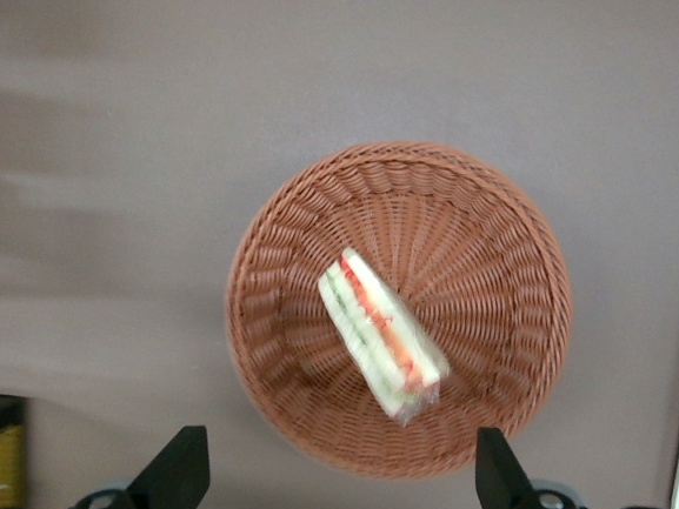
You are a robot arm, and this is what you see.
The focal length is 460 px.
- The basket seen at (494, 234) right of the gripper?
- yes
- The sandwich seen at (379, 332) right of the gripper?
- yes
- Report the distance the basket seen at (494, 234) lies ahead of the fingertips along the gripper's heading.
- 26 cm
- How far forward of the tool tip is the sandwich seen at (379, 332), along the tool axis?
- 19 cm
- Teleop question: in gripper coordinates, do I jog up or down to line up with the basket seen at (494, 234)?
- up
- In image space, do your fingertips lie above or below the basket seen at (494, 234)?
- below
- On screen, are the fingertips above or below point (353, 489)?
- above
